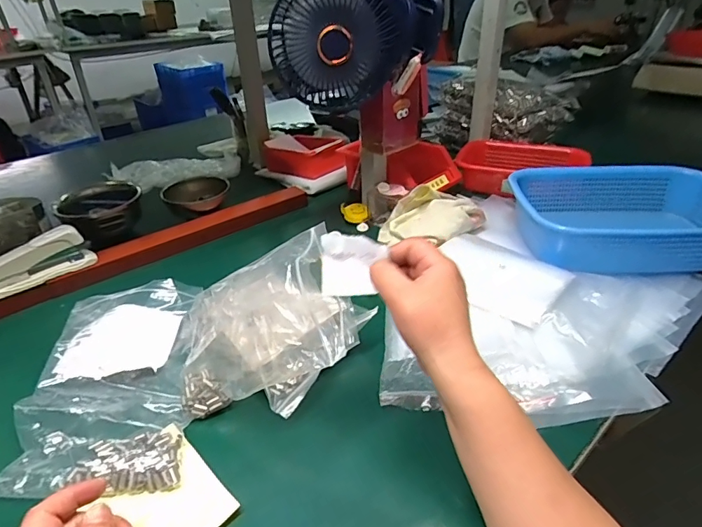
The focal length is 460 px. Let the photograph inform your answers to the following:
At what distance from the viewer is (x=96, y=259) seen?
0.64 metres

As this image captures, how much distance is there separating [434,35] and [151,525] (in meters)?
0.60

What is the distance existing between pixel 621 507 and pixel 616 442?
19.7cm

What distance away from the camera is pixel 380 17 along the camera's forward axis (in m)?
0.52

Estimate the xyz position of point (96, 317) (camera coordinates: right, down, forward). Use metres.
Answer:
(-0.286, 0.061, 0.517)

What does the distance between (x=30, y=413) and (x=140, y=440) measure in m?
0.10

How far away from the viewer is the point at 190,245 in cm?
73.6

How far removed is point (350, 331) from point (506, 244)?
0.36 metres

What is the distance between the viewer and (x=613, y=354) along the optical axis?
0.46m

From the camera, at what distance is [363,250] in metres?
0.39

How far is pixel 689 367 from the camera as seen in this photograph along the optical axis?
113.4 centimetres

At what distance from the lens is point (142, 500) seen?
36.7 cm

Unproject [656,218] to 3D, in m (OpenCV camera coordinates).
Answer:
(0.476, -0.069, 0.716)

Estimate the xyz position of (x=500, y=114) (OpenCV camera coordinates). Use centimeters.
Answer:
(29.0, -28.9, 89.2)

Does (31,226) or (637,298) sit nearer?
(637,298)

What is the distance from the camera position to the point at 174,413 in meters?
0.43

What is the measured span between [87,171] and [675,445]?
1610 millimetres

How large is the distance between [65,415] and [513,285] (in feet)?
1.55

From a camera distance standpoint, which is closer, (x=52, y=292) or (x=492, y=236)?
(x=52, y=292)

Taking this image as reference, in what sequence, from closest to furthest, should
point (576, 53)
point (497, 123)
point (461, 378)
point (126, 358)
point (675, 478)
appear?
point (461, 378) → point (126, 358) → point (497, 123) → point (675, 478) → point (576, 53)

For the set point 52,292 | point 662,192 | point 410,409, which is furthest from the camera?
point 662,192

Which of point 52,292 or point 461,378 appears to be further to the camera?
point 52,292

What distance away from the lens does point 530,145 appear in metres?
0.88
